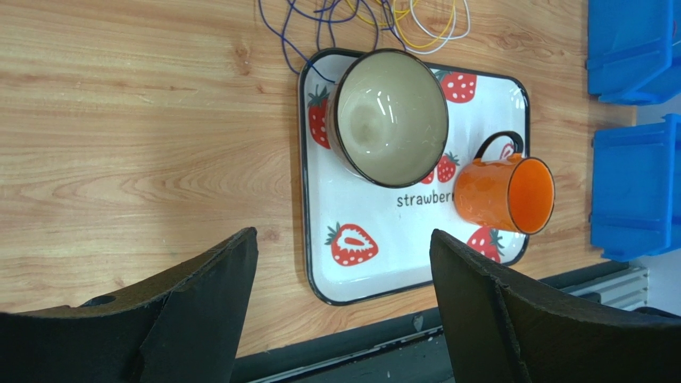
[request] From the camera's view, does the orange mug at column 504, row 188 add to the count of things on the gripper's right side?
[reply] yes
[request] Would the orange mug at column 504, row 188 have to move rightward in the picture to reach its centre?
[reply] no
